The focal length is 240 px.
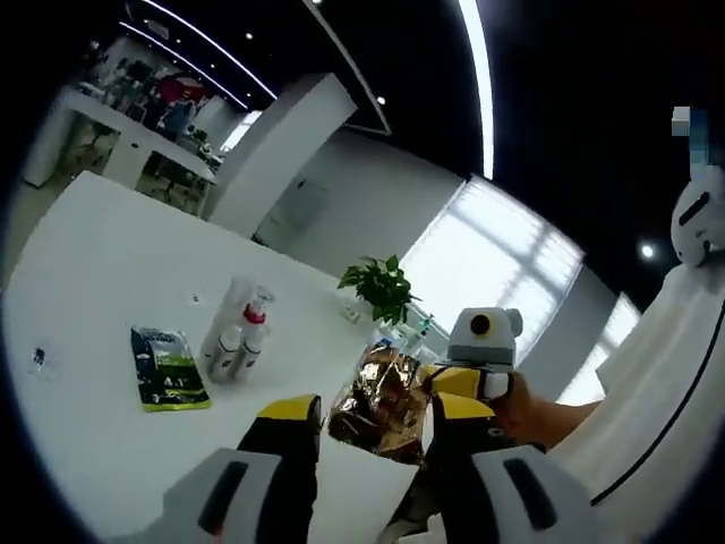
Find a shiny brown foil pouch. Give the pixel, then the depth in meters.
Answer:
(380, 402), 0.110 meters

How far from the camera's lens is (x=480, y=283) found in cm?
234.5

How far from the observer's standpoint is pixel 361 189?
9.795ft

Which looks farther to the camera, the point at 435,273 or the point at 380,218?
the point at 380,218

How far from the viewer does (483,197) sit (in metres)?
2.479

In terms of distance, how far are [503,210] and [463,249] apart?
0.708 meters

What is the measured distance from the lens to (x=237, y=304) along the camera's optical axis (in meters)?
0.304

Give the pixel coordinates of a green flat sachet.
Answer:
[168, 365]

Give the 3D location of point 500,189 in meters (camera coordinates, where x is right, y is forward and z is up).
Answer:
(1.520, 2.416, 1.163)

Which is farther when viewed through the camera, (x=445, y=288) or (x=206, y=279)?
(x=445, y=288)

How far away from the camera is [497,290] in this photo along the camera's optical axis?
226.9 centimetres

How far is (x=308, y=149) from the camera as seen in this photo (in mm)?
2439

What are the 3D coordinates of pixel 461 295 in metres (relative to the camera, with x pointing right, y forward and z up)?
(0.925, 2.397, -0.088)

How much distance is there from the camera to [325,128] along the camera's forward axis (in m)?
2.382

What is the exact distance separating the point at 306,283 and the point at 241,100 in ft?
19.458

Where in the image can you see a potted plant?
(380, 283)

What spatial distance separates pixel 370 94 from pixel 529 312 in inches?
118.82

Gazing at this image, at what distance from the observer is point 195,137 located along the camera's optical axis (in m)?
2.595

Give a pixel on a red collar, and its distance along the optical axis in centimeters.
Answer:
(256, 321), 34.2 centimeters

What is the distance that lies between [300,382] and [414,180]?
284.3 centimetres

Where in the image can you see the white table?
(102, 295)

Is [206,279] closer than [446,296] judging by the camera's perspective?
Yes
